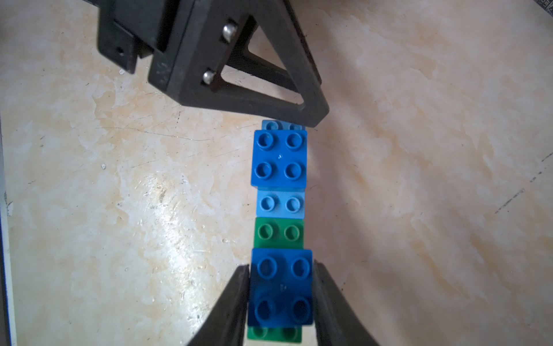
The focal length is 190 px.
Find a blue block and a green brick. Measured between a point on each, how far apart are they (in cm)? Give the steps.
Blue block: at (281, 275), depth: about 9.2 cm
Green brick: at (279, 233), depth: about 10.5 cm
Gap across the image: about 1.5 cm
Depth gap = 10.5 - 9.2 = 1.3 cm
Straight-line distance = sqrt(gap across the image^2 + depth gap^2) = sqrt(1.5^2 + 1.3^2) = 2.0 cm
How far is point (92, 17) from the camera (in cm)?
28.9
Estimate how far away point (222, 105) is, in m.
0.106
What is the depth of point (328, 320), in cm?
6.7
